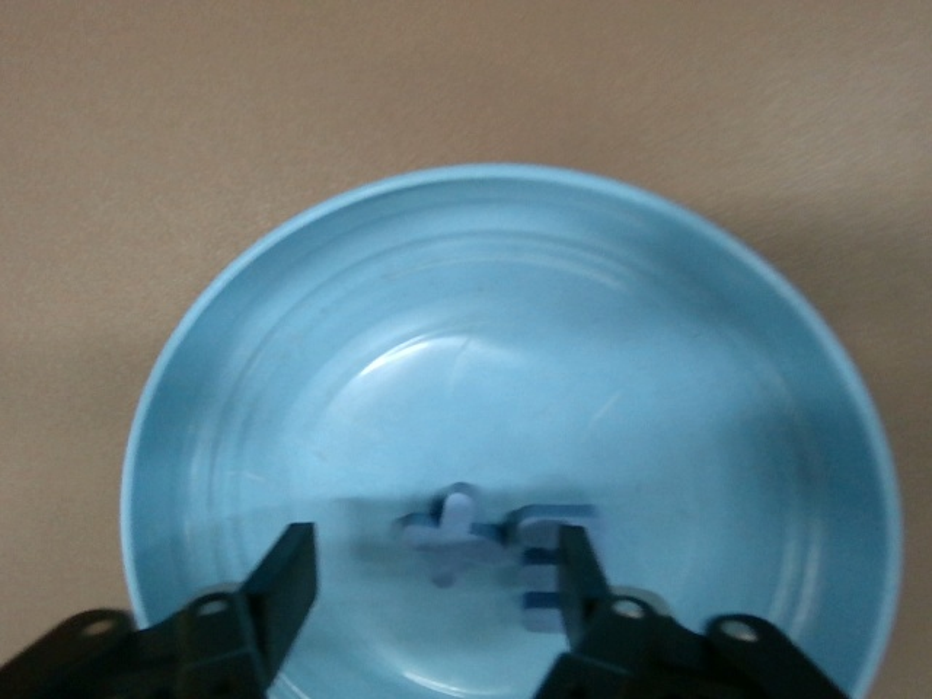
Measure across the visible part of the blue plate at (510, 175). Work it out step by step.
Real size ≈ 18.6 cm
Edge pixels: (131, 431), (883, 431)
Apparent size = 883 - 131 = 752 px
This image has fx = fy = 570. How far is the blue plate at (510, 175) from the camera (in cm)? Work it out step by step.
Depth = focal length · real size / apparent size = 570 · 18.6 / 752 = 14.1 cm
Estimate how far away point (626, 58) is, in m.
0.149
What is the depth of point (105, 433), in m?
0.178
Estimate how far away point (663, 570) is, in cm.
16.6
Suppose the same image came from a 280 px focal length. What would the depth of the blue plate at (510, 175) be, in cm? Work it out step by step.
Depth = focal length · real size / apparent size = 280 · 18.6 / 752 = 6.9 cm
